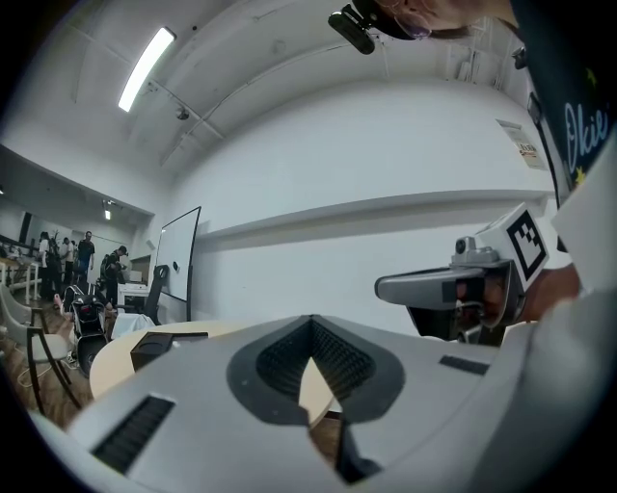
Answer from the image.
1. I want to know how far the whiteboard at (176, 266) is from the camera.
~112.5cm
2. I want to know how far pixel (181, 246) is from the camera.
~119.2cm
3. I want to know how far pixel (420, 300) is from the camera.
~10.2cm
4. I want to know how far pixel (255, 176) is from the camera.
~115.9cm
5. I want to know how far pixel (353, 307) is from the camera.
~80.2cm
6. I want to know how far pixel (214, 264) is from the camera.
~135.1cm
